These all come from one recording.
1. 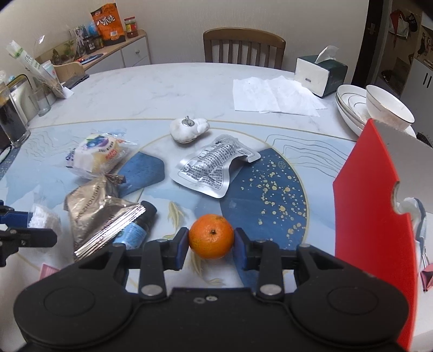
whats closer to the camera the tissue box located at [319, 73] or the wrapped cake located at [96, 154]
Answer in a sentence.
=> Comparing the tissue box located at [319, 73] with the wrapped cake located at [96, 154], the nearer to the camera is the wrapped cake.
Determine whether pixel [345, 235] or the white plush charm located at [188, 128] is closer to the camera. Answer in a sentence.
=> Comparing pixel [345, 235] with the white plush charm located at [188, 128], the nearer to the camera is pixel [345, 235].
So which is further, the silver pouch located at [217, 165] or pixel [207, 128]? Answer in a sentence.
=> Of the silver pouch located at [217, 165] and pixel [207, 128], the one sitting further away is pixel [207, 128].
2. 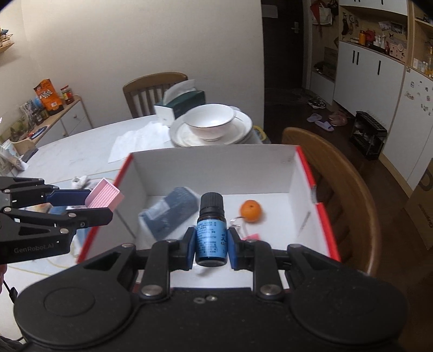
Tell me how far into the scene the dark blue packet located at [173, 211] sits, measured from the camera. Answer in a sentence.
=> From the lens, the dark blue packet located at [173, 211] is about 11 in away.
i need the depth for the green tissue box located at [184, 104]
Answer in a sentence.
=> The depth of the green tissue box located at [184, 104] is 22 in.
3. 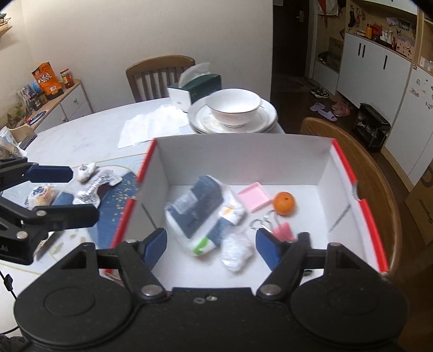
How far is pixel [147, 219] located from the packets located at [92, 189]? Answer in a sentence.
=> Going straight from pixel [147, 219] to the packets located at [92, 189] covers 7 in.
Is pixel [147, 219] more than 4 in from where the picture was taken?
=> Yes
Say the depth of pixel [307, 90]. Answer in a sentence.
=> The depth of pixel [307, 90] is 89 in.
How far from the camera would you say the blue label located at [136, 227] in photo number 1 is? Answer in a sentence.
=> The distance between the lens and the blue label located at [136, 227] in photo number 1 is 7 in.
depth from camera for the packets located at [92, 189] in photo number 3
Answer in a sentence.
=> The packets located at [92, 189] in photo number 3 has a depth from the camera of 14 in.
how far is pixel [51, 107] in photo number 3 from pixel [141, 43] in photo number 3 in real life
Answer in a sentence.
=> The actual distance between pixel [141, 43] in photo number 3 and pixel [51, 107] in photo number 3 is close to 26 in.
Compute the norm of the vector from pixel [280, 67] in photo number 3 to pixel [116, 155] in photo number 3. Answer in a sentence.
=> The real-world distance between pixel [280, 67] in photo number 3 and pixel [116, 155] in photo number 3 is approximately 114 in.
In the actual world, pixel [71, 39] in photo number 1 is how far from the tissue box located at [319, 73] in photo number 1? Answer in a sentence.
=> A string stretched from pixel [71, 39] in photo number 1 to the tissue box located at [319, 73] in photo number 1 would measure 43 in.
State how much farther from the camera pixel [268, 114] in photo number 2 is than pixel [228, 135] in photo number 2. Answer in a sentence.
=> The distance from the camera to pixel [268, 114] in photo number 2 minus the distance to pixel [228, 135] in photo number 2 comes out to 68 in.
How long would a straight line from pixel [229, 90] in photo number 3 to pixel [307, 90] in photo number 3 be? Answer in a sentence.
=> Measured in 3D, the distance from pixel [229, 90] in photo number 3 to pixel [307, 90] in photo number 3 is 97 in.
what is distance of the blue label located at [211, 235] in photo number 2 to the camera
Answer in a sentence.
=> The estimated depth of the blue label located at [211, 235] in photo number 2 from the camera is 5 in.
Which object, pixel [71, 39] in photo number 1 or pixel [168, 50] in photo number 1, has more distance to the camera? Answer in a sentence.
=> Looking at pixel [71, 39] in photo number 1 and pixel [168, 50] in photo number 1, the one further back is pixel [168, 50] in photo number 1.
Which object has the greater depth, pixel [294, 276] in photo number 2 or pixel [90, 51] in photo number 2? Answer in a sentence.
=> Between pixel [294, 276] in photo number 2 and pixel [90, 51] in photo number 2, the more distant from the lens is pixel [90, 51] in photo number 2.
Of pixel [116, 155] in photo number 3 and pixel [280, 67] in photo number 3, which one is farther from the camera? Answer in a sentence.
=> Between pixel [280, 67] in photo number 3 and pixel [116, 155] in photo number 3, the one lying at greater depth is pixel [280, 67] in photo number 3.
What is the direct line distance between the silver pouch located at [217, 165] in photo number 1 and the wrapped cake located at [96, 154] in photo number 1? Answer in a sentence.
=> Between the silver pouch located at [217, 165] in photo number 1 and the wrapped cake located at [96, 154] in photo number 1, the distance is 6 in.
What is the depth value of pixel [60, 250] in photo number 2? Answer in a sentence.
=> The estimated depth of pixel [60, 250] in photo number 2 from the camera is 4 in.
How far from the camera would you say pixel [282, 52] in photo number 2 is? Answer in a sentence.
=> The picture puts pixel [282, 52] in photo number 2 at a depth of 91 in.
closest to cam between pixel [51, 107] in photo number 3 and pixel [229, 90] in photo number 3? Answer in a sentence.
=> Out of pixel [51, 107] in photo number 3 and pixel [229, 90] in photo number 3, closest to the camera is pixel [229, 90] in photo number 3.
